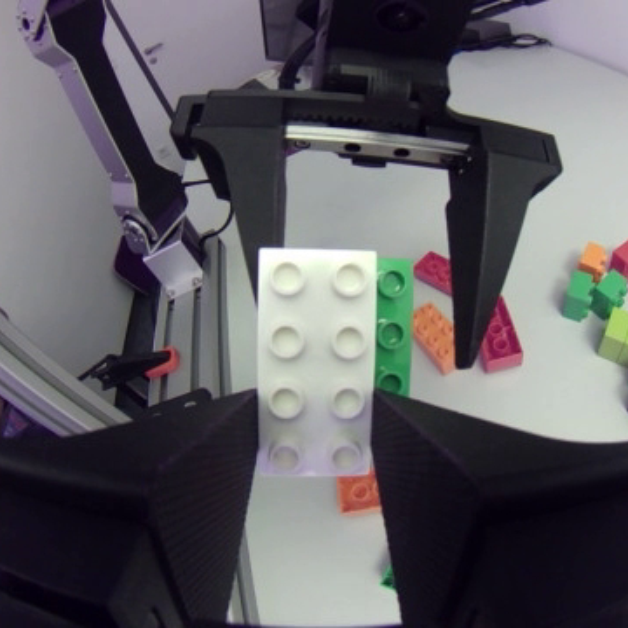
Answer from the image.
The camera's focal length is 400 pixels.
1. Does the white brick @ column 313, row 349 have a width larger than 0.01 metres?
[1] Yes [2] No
1
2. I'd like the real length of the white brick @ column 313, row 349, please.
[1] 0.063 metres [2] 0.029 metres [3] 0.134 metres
1
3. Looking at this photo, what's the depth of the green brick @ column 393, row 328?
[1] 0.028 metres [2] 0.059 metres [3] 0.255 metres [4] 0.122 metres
4
